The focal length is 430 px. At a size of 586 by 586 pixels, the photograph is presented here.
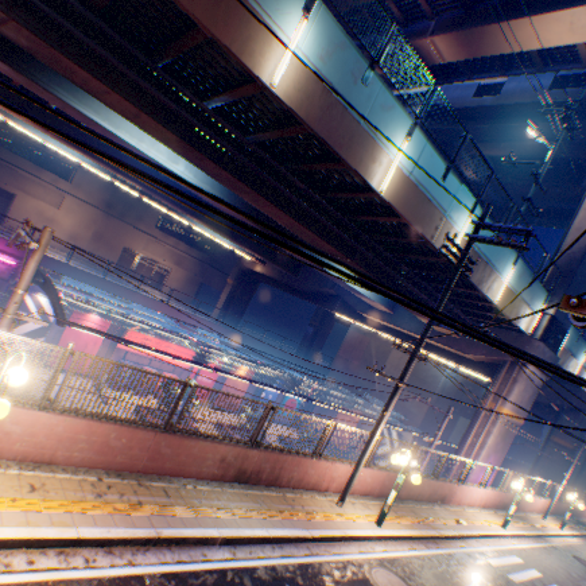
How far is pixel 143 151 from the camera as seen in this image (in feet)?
60.0

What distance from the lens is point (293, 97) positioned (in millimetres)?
11671

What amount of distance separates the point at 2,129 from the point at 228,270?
2802 cm

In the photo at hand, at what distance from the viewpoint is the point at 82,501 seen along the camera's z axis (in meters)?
7.18

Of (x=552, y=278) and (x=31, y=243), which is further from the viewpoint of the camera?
(x=552, y=278)

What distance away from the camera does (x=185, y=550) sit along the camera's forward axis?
7465 mm

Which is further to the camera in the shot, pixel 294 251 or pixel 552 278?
pixel 552 278

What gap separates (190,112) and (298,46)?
4.01 m

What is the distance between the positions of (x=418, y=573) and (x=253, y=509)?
5.06 m

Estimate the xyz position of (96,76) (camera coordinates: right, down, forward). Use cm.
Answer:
(-518, -565, 1199)

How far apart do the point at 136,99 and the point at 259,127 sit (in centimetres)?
369

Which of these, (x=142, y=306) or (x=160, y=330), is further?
(x=142, y=306)

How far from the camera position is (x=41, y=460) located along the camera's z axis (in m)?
7.66

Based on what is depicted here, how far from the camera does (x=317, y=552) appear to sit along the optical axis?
31.2 ft

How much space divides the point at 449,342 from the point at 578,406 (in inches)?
572

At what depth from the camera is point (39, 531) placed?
6.09m

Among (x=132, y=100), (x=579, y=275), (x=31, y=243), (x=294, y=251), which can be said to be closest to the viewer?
(x=294, y=251)

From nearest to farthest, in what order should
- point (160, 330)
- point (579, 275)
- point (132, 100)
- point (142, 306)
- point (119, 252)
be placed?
point (132, 100) → point (160, 330) → point (579, 275) → point (142, 306) → point (119, 252)

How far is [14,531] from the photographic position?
5867 millimetres

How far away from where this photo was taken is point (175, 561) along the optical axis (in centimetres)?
708

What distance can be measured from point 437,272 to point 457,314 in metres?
6.70

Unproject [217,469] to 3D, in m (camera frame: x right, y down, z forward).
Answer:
(-1.83, 4.33, 10.15)

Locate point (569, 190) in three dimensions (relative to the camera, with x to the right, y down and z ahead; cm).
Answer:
(2329, -843, 3713)
